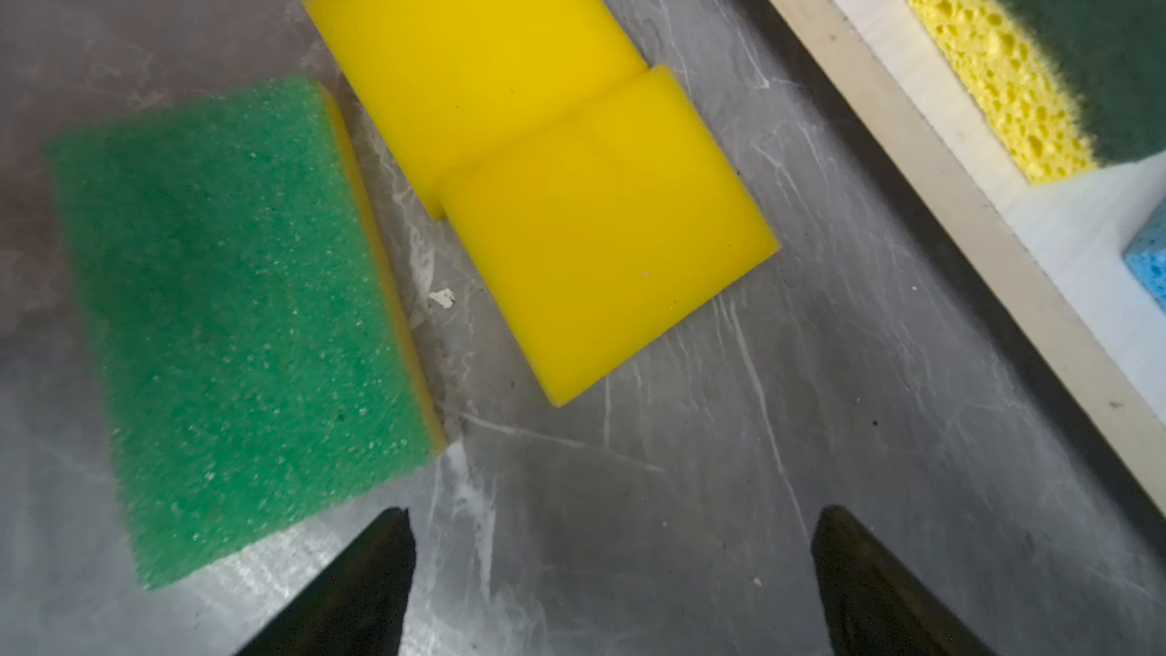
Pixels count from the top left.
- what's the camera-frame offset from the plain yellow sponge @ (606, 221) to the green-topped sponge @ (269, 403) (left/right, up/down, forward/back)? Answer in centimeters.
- left: 8.7 centimeters; down: 4.6 centimeters; back: 2.0 centimeters
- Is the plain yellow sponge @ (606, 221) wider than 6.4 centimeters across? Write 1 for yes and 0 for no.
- 1
